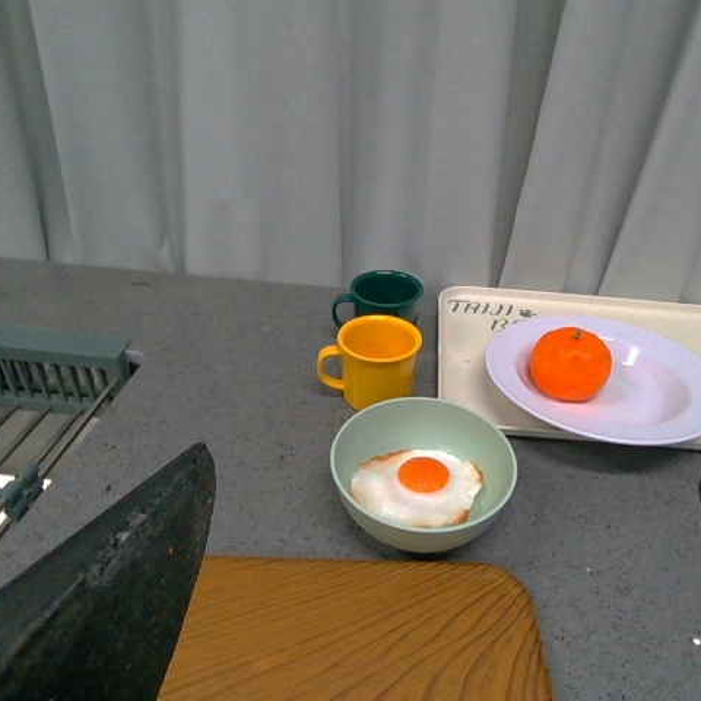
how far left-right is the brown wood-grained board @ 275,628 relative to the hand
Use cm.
That's 8.5 cm to the left.

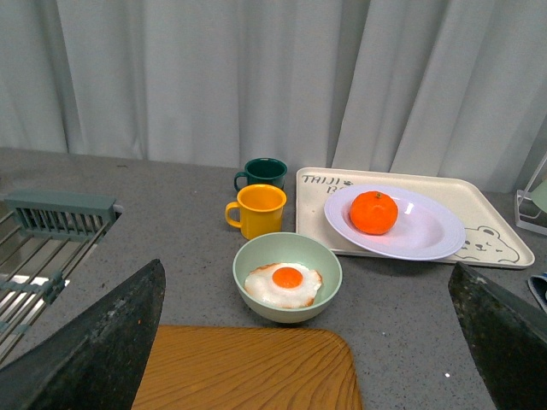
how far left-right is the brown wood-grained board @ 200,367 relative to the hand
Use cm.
That's 8.5 cm to the left.

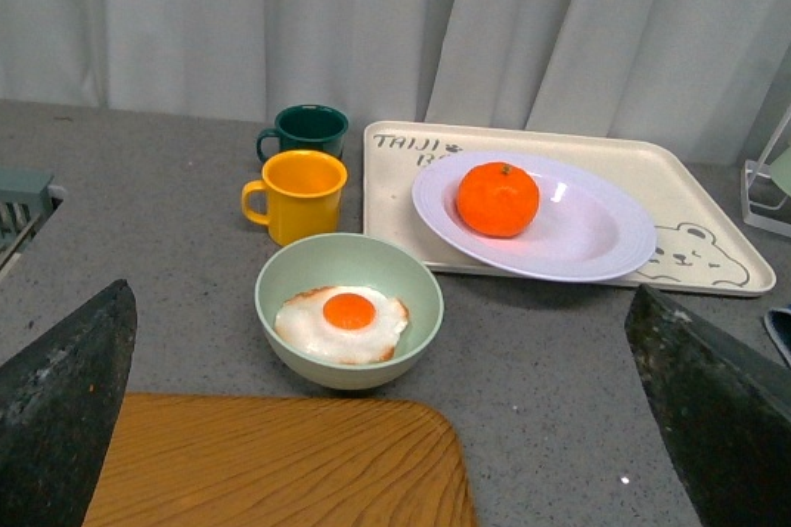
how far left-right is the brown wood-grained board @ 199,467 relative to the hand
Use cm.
That's 8.3 cm to the left.

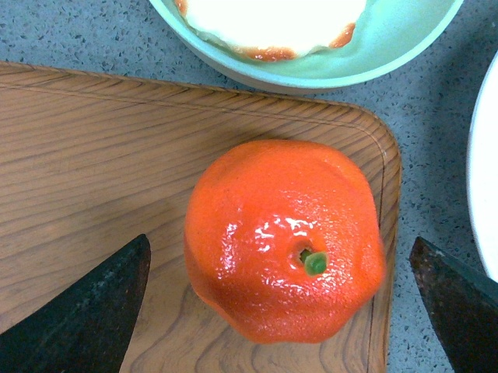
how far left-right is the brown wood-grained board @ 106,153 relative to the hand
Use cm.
That's 7.6 cm to the left.

